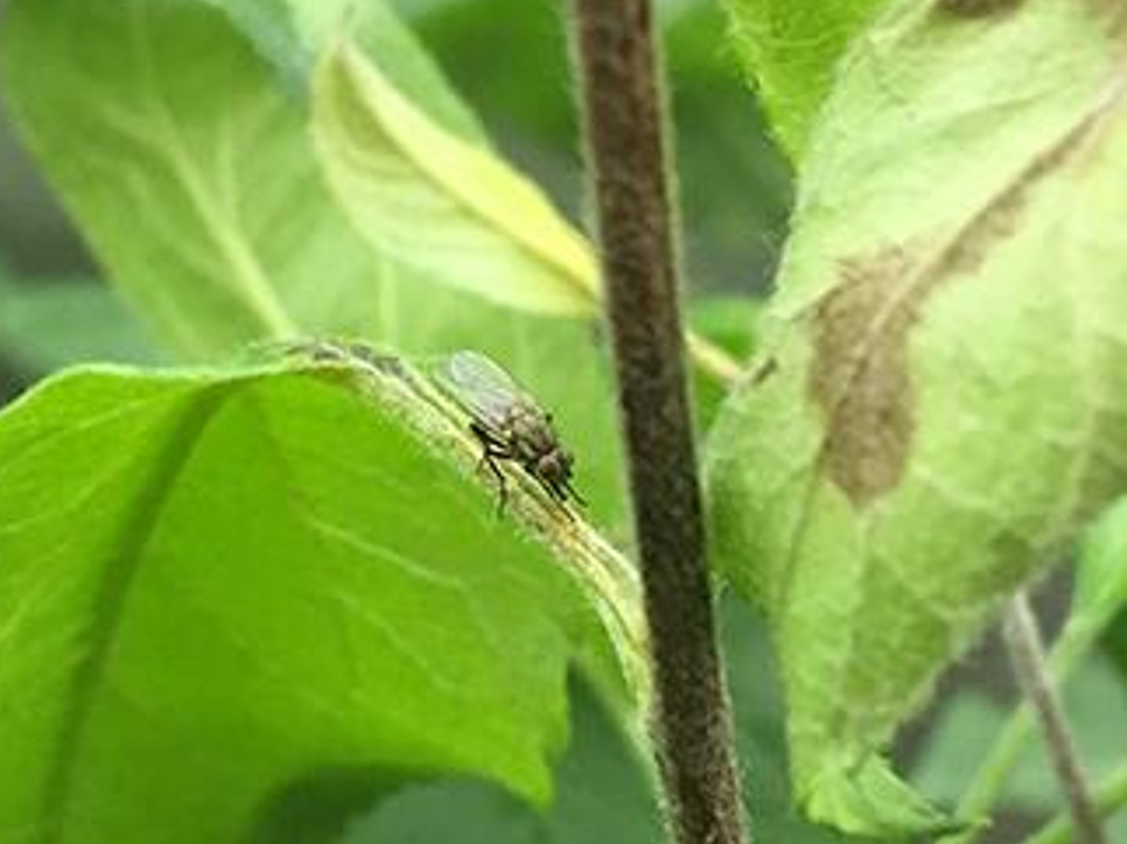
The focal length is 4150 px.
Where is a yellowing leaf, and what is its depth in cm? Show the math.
Location: (442, 197)
Edge pixels: (316, 92), (589, 313)
Span in the image = sqrt((589 - 316)**2 + (313 - 92)**2) = 351 px
True span ~ 1.0 cm
Distance from the camera = focal length * true span / span in the image = 4150 * 1.0 / 351 = 11.8 cm
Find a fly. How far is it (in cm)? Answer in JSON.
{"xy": [509, 425], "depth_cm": 12.5}
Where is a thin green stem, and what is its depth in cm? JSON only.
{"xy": [988, 782], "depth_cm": 17.4}
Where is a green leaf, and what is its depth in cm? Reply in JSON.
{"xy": [145, 758], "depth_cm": 15.3}
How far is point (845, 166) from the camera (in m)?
0.104
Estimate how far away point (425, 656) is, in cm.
14.8
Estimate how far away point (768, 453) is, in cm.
10.2
